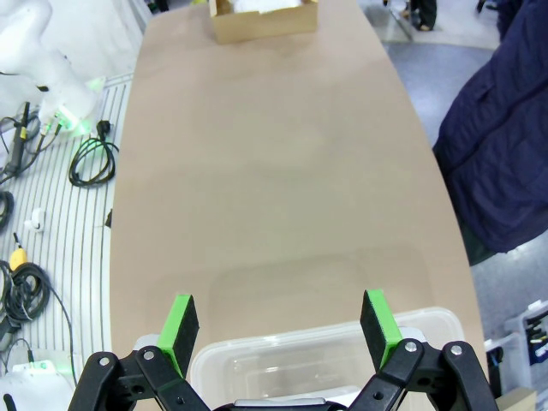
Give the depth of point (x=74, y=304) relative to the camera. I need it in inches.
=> Roughly 23.4 inches.
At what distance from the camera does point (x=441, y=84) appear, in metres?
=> 1.743 metres.
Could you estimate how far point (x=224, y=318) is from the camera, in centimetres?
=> 44.1 centimetres from the camera.
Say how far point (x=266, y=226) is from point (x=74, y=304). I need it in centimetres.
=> They're about 49.7 centimetres apart.
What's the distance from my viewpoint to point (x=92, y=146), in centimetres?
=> Point (x=92, y=146) sits about 72.8 centimetres away.
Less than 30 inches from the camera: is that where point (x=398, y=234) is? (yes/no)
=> Yes.
